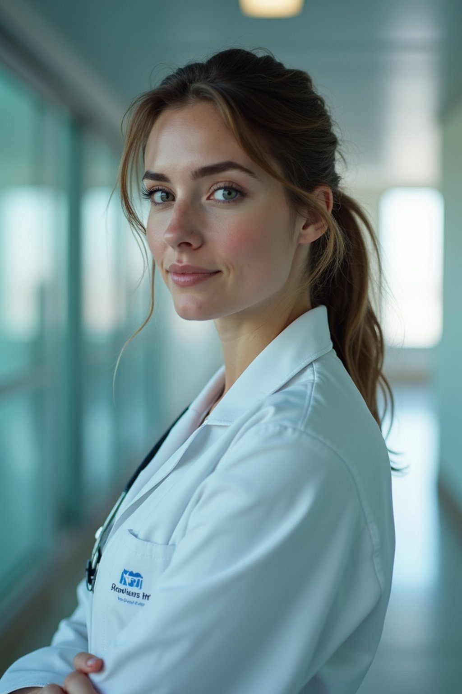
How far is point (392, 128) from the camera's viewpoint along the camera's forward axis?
6109mm

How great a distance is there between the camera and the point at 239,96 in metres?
1.13

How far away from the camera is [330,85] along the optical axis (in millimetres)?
4453

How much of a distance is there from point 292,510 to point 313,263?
686 millimetres

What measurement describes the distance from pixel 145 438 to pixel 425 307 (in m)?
6.63

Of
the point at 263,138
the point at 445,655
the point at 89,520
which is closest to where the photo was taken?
the point at 263,138

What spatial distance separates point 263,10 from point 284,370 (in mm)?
2497

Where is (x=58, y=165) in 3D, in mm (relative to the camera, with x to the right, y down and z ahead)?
(-1075, -1131, 4066)

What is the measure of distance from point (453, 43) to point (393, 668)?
320 cm

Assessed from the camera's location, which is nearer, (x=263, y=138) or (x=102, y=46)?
(x=263, y=138)

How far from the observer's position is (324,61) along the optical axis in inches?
153

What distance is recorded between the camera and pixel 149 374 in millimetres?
6715

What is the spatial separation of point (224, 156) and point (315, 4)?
2204 mm

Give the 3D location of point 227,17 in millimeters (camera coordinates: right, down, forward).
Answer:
(-16, -1589, 3148)

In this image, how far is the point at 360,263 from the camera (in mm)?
1467

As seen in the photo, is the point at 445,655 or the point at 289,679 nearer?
the point at 289,679

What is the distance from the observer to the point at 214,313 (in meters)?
1.20

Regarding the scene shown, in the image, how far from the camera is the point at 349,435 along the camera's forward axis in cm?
94

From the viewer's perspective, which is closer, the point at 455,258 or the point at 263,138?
the point at 263,138

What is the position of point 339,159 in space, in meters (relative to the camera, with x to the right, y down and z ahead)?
(0.33, -0.56, 1.96)

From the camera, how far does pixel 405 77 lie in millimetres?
4270

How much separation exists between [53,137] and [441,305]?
11.0 feet

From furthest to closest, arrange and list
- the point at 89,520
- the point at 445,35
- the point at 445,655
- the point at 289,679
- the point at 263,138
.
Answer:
the point at 89,520, the point at 445,35, the point at 445,655, the point at 263,138, the point at 289,679
